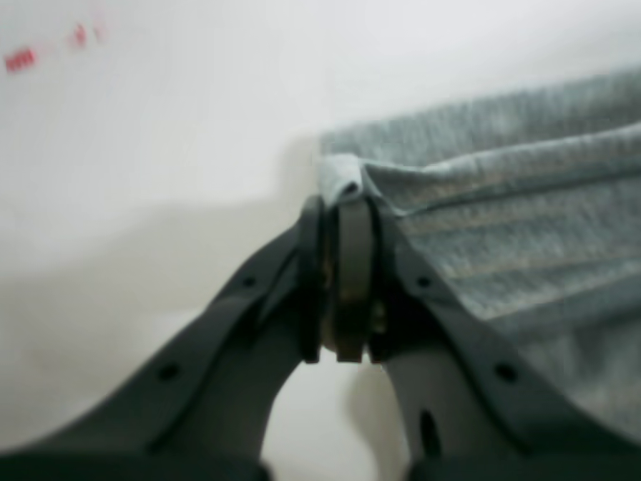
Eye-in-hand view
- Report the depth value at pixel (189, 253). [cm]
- 21.8 cm from the camera.
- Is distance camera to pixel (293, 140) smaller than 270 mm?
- Yes.
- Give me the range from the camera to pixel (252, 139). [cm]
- I'd estimate 19.8 cm.
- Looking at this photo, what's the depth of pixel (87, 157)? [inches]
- Looks like 9.1 in.
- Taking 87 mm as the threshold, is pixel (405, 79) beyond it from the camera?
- Yes.
